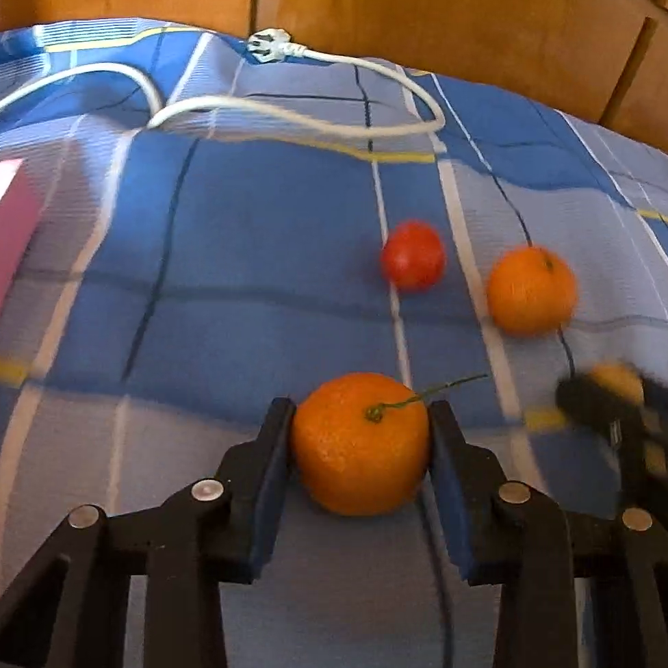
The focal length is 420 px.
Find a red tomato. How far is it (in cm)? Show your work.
Location: (413, 257)
Edges: (390, 281), (437, 234)
Apparent span = sqrt((437 - 390)^2 + (281 - 234)^2) = 66 px
True span ≈ 2.7 cm
Distance from the camera = focal length * true span / apparent span = 420 * 2.7 / 66 = 17.2 cm
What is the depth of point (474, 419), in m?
0.141
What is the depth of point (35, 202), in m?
0.146
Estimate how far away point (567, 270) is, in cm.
15.8
